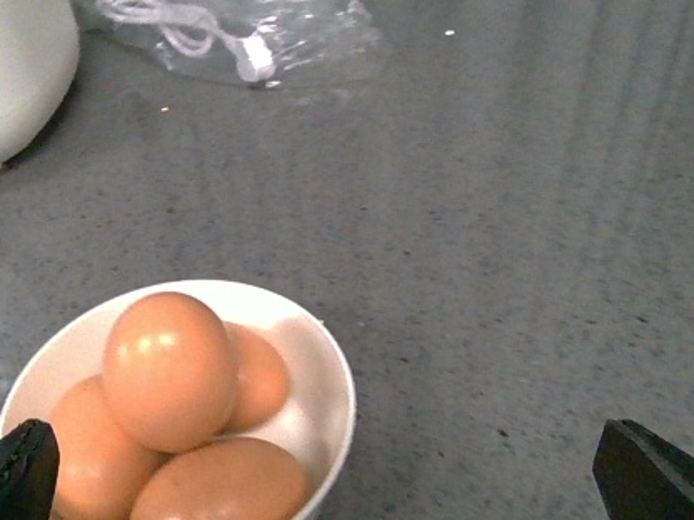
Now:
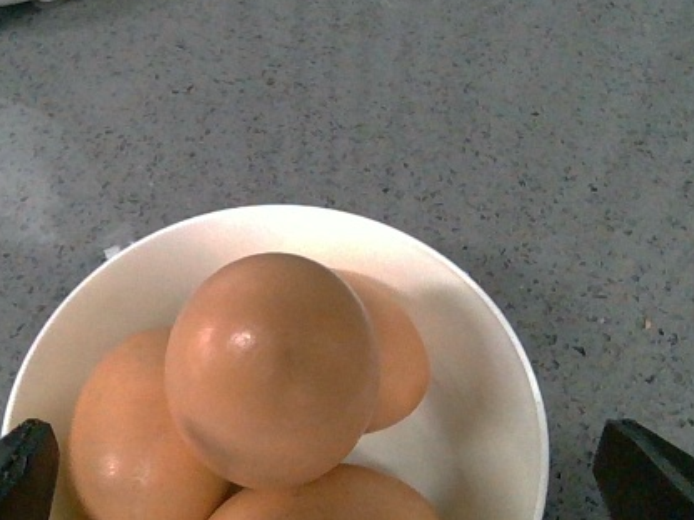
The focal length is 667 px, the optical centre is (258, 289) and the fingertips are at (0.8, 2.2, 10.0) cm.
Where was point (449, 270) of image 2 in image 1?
[290, 307]
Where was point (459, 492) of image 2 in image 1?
[319, 456]
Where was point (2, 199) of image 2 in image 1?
out of view
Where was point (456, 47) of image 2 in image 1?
[305, 170]
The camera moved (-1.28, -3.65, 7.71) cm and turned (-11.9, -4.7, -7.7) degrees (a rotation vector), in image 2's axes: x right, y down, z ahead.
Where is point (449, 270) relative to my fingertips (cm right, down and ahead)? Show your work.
Match in image 1: (290, 307)
Lens distortion: small
Corrected for the turn = (290, 307) rotated by (11.9, 4.7, 7.7) degrees = (353, 175)
Shift in x = 353 − 449 = -96 px
Pixels from centre = 353 − 258 = 95 px
Depth = (focal length × move right − pixels from centre × move ahead) / shift = (667 × (-1.28) − 95 × 7.71) / (-96) = (-853.76 − 732.45) / (-96) = -1586.21 / (-96) = 16.5 cm
Right of the camera = (x − centre x) × depth / focal length = (449 − 258) × 16.5 / 667 = 4.7 cm
Down from the camera = (y − centre y) × depth / focal length = (270 − 289) × 16.5 / 667 = -0.5 cm
From the fingertips = (right, down, depth) − fingertips = (4.7, -0.5, 16.5) − (0.8, 2.2, 10.0) = (3.9, -2.7, 6.5) cm
Between the fingers? no
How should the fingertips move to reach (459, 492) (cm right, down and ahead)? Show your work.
Match in image 1: (319, 456)
Lens distortion: small
Corrected for the turn = (319, 456) rotated by (11.9, 4.7, 7.7) degrees = (359, 325)
Shift in y = 325 − 492 = -167 px
Pixels from centre = 325 − 289 = 36 px
Depth = (focal length × move down − pixels from centre × move ahead) / shift = (667 × (-3.65) − 36 × 7.71) / (-167) = (-2434.55 − 277.56) / (-167) = -2712.11 / (-167) = 16.2 cm
Right of the camera = (x − centre x) × depth / focal length = (459 − 258) × 16.2 / 667 = 4.9 cm
Down from the camera = (y − centre y) × depth / focal length = (492 − 289) × 16.2 / 667 = 4.9 cm
From the fingertips = (right, down, depth) − fingertips = (4.9, 4.9, 16.2) − (0.8, 2.2, 10.0) = (4.1, 2.7, 6.2) cm
Between the fingers? no
